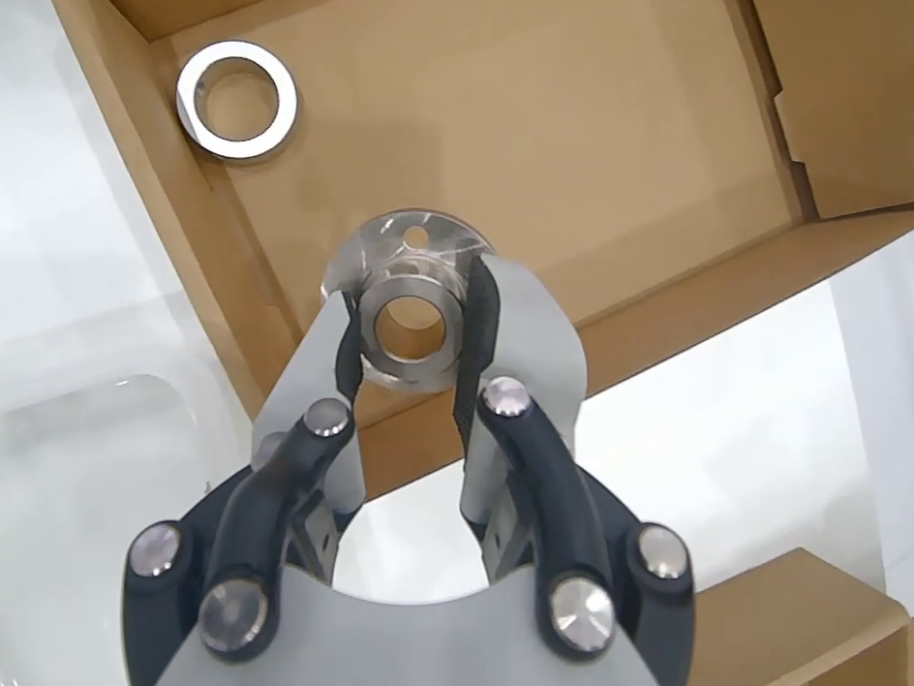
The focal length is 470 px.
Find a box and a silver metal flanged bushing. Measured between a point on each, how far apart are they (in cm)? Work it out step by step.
Box: pixel (619, 19), depth ≈ 23.7 cm
Silver metal flanged bushing: pixel (193, 80), depth ≈ 19.8 cm
Difference in the image plane ≈ 21.0 cm
Depth difference = 23.7 − 19.8 = 3.9 cm
Total distance = √(difference in the image plane² + depth difference²) = √(21.0² + 3.9²) = 21.4 cm
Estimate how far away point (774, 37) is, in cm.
23.1
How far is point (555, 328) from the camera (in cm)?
9.6
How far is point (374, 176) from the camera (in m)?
0.227
